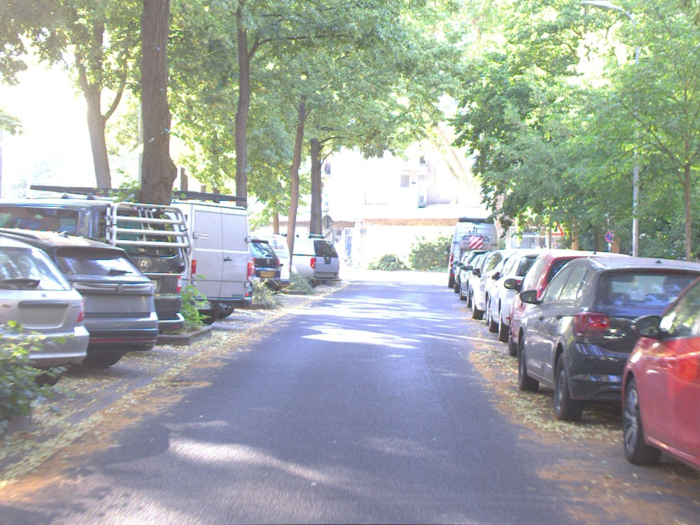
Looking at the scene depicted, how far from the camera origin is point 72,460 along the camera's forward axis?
10.3 metres

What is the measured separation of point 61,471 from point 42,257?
15.6 ft

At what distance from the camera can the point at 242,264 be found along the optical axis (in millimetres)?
25712

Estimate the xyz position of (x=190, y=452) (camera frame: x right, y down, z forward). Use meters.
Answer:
(-1.15, 1.36, 10.79)

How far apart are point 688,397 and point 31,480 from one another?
4.13 metres

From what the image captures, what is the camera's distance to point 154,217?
1933 centimetres

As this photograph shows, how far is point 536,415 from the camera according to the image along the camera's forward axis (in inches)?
527

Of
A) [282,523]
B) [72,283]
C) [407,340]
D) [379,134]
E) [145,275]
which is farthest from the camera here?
[379,134]

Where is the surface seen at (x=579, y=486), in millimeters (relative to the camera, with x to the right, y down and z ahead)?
(1463, 1422, 9581)

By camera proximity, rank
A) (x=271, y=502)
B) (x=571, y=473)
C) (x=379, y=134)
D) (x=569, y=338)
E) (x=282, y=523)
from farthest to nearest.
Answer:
(x=379, y=134) → (x=569, y=338) → (x=571, y=473) → (x=271, y=502) → (x=282, y=523)

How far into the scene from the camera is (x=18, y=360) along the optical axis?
10.9 meters

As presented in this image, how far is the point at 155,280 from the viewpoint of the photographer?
55.2 feet

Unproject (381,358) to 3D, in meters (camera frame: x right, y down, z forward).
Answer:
(0.41, 1.26, 19.65)

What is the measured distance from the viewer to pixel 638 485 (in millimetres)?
9760

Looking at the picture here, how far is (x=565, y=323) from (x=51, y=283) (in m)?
4.78

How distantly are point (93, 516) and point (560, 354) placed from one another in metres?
6.25

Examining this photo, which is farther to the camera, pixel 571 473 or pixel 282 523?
pixel 571 473

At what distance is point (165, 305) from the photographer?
1715cm

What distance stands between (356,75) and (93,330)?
99.7 ft

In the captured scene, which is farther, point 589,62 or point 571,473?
point 589,62

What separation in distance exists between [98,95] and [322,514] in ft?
121

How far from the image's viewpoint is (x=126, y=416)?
1302 centimetres
